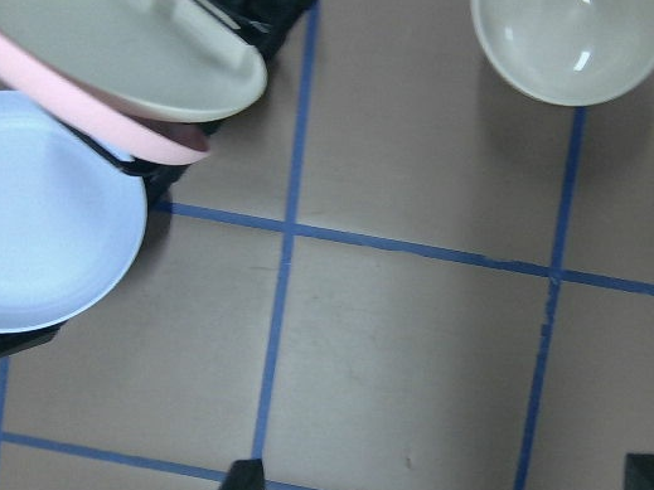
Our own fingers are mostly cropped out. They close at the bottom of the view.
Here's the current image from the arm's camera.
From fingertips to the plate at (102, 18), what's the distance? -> The fingertips are 43.0 centimetres from the plate at (102, 18).
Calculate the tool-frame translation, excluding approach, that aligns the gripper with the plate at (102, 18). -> The alignment correction needed for the plate at (102, 18) in gripper coordinates is 23.3 centimetres left and 20.5 centimetres up.
